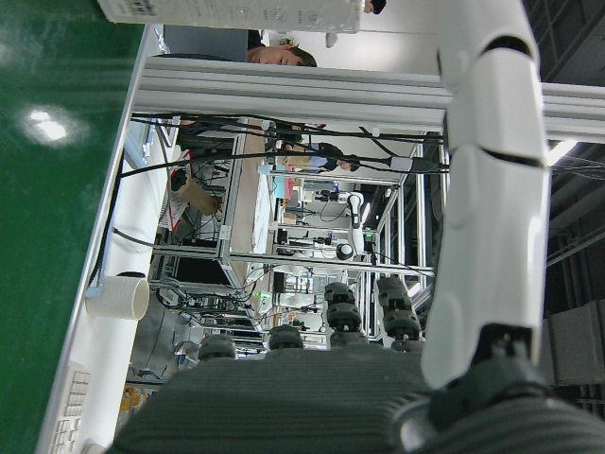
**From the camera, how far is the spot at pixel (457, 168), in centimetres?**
Estimated at 9.0cm.

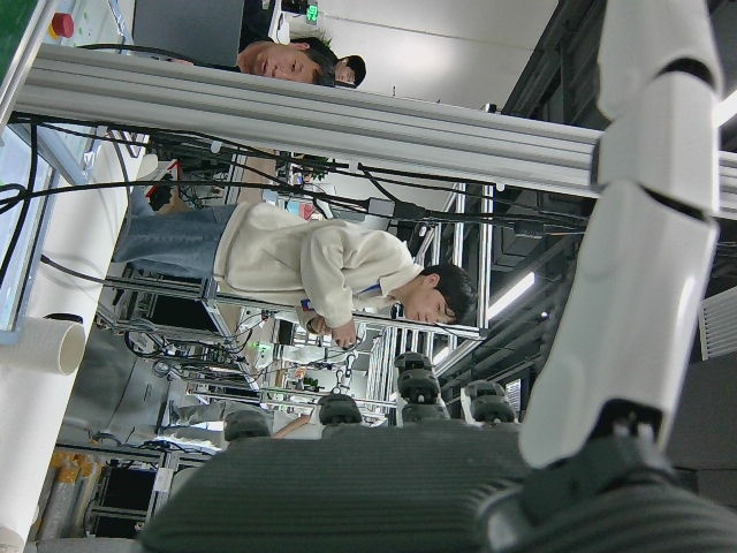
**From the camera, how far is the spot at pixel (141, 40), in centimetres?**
Estimated at 108.5cm.

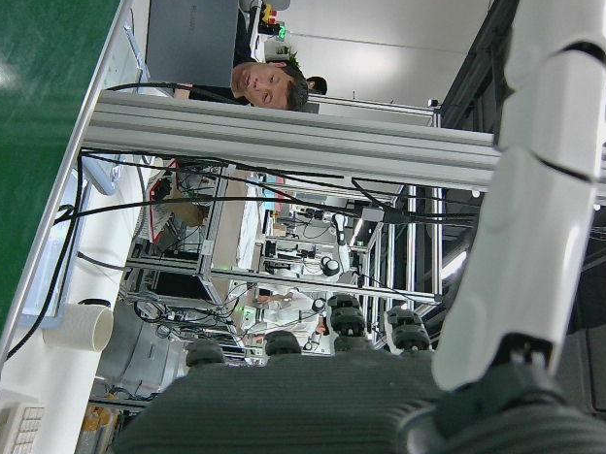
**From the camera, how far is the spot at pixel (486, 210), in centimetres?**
Estimated at 9.6cm.

